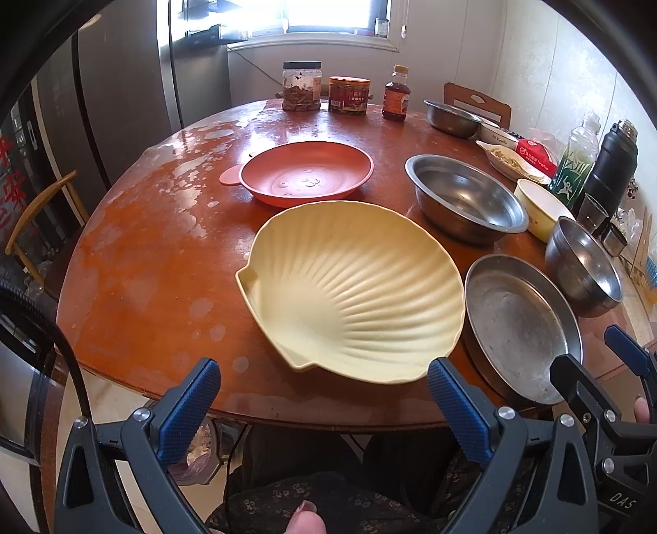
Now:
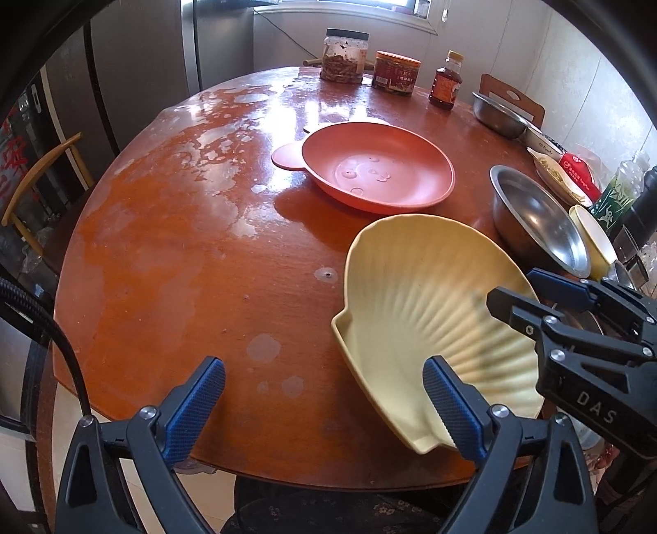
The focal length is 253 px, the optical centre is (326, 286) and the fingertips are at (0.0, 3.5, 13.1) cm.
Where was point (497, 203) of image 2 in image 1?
[414, 185]
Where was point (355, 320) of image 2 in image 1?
[260, 279]
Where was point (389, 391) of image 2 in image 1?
[286, 331]
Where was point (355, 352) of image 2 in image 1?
[256, 301]
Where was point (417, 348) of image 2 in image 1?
[319, 301]
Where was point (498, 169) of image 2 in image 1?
[417, 157]
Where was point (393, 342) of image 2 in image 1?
[296, 296]
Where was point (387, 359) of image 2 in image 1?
[290, 309]
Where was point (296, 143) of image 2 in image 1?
[239, 166]
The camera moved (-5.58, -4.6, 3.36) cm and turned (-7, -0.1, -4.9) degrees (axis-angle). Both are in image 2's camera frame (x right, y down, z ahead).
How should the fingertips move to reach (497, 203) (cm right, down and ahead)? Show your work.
In image 1: (414, 185)
Lens distortion: too large to triangulate
Depth by eye ~ 18.4 cm
Right of the camera ~ 15.8 cm
Down from the camera ~ -7.7 cm
From the fingertips = (right, down, depth) - fingertips = (15.8, -7.7, 18.4) - (0.0, 3.5, 13.1) = (15.8, -11.2, 5.3) cm
Is that point where the fingertips would close? no
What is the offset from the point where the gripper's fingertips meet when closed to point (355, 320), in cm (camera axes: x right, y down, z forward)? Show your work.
In image 1: (260, 279)
Lens distortion: small
Corrected for the turn = (260, 279) rotated by (7, 0.1, 4.9) degrees = (262, 242)
Disparity in x = 262 - 355 = -93 px
Pixels from centre = 262 - 326 = -64 px
Depth = (focal length * move right - pixels from centre * move ahead) / disparity = (253 * (-5.58) - (-64) * 3.36) / (-93) = (-1411.74 - (-215.04)) / (-93) = -1196.7 / (-93) = 12.9 cm
Right of the camera = (x - centre x) * depth / focal length = (355 - 326) * 12.9 / 253 = 1.5 cm
Down from the camera = (y - centre y) * depth / focal length = (320 - 286) * 12.9 / 253 = 1.7 cm
From the fingertips = (right, down, depth) - fingertips = (1.5, 1.7, 12.9) - (0.0, 3.5, 13.1) = (1.5, -1.8, -0.2) cm
Is that point where the fingertips would close? maybe
